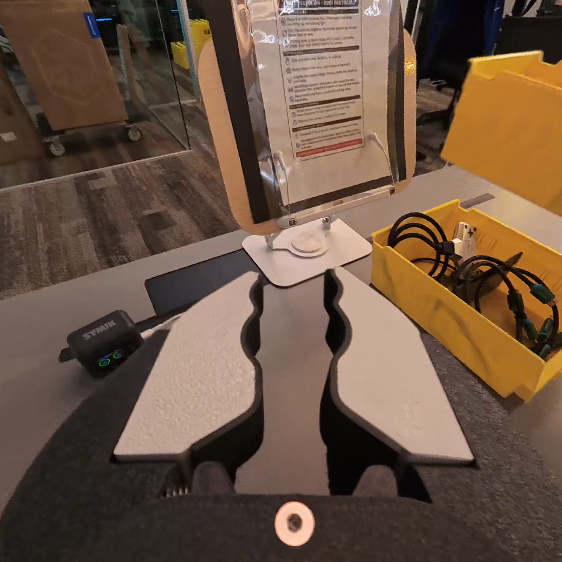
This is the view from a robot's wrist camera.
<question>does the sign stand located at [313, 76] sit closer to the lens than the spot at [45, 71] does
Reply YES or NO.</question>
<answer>YES</answer>
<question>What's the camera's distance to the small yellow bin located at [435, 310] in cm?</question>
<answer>~45.0cm</answer>
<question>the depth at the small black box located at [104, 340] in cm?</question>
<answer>~42.1cm</answer>
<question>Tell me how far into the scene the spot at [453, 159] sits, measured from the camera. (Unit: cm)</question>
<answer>~40.9cm</answer>
